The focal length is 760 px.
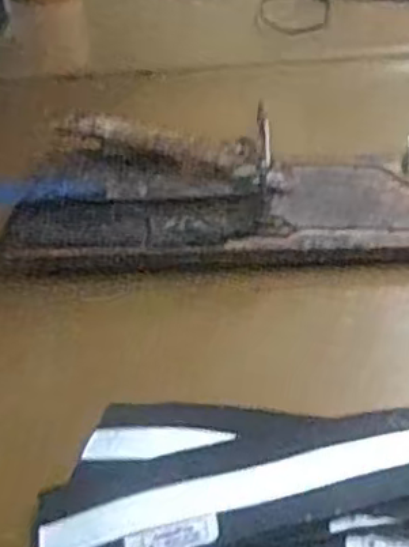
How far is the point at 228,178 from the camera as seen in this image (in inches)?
27.72

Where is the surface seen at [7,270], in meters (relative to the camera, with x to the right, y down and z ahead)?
(-0.187, -0.004, 0.767)

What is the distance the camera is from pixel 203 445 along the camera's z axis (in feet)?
1.77

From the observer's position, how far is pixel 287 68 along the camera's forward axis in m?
0.95

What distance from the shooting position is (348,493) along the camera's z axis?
1.608 feet

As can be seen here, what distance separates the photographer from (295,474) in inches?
19.95

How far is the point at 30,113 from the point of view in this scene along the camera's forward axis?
106.4 cm

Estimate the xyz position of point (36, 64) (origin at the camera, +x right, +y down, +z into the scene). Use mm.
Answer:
(-277, -349, 1303)

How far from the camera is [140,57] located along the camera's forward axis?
4.195 feet

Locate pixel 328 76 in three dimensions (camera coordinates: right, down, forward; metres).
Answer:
(0.156, -0.248, 0.940)

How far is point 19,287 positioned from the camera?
2.479 feet

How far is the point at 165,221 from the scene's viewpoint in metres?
0.71

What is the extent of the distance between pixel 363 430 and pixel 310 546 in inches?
3.64

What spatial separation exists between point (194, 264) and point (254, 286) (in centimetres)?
5.8

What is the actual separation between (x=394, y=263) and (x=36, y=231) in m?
0.34
